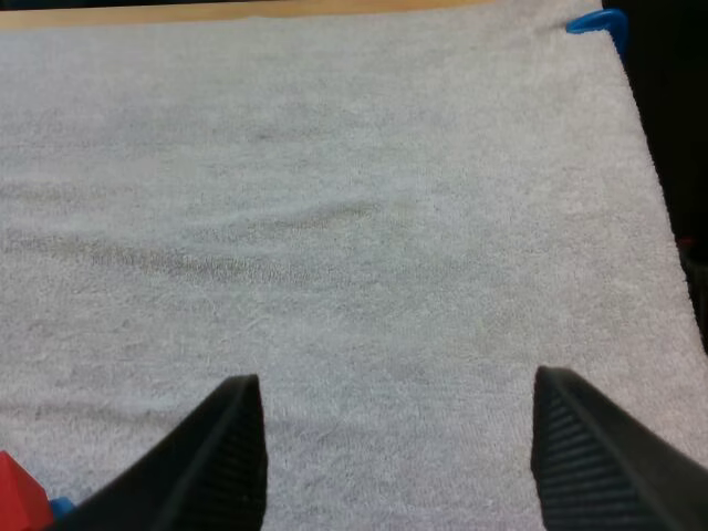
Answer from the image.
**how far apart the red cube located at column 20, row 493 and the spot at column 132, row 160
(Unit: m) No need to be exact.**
0.31 metres or so.

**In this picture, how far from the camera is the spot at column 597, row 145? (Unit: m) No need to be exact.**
The camera is 0.49 metres from the spot at column 597, row 145.

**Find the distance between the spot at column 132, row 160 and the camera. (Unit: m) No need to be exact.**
Around 0.52 metres.

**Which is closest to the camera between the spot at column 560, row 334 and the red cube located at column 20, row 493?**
Looks like the red cube located at column 20, row 493.

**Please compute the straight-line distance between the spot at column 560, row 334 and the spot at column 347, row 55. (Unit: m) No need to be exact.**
Around 0.33 metres, point to point.

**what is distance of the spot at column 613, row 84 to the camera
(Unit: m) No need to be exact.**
0.54 metres or so.

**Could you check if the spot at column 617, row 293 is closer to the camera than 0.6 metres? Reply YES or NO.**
YES.

